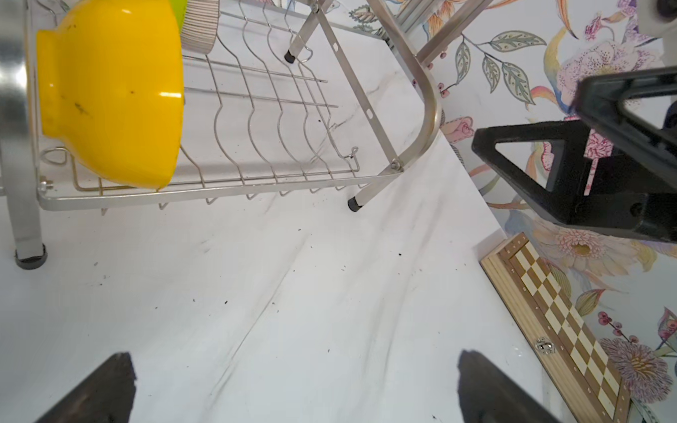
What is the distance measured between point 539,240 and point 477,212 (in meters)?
0.15

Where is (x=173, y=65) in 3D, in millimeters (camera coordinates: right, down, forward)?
(-87, -71, 162)

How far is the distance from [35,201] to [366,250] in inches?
12.16

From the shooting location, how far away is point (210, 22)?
261 millimetres

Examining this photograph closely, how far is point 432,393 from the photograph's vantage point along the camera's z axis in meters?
0.36

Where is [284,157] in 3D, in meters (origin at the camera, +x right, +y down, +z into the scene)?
(-0.064, -0.058, 0.380)

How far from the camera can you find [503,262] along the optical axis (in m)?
0.51

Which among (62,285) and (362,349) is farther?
(362,349)

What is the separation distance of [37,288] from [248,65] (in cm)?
32.1

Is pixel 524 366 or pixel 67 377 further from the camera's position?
pixel 524 366

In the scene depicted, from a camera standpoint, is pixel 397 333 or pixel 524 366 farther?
pixel 524 366

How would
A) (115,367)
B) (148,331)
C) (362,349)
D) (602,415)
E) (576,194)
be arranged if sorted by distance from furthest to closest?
(602,415) > (362,349) > (576,194) > (148,331) > (115,367)

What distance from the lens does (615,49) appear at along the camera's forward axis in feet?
1.81

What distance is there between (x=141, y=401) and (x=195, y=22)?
263 millimetres

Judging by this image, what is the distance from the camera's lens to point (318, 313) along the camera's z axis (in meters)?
0.32

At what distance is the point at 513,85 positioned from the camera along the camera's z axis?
649 mm

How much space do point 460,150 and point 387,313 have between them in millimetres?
465

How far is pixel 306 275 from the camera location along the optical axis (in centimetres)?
33.1

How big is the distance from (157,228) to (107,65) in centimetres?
13.8

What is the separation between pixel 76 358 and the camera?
0.20 meters

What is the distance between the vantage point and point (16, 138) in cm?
12.3

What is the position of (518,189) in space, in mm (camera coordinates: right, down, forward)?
(121, -15, 249)

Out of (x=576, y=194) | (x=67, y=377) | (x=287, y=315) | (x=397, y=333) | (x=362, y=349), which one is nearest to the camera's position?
(x=67, y=377)
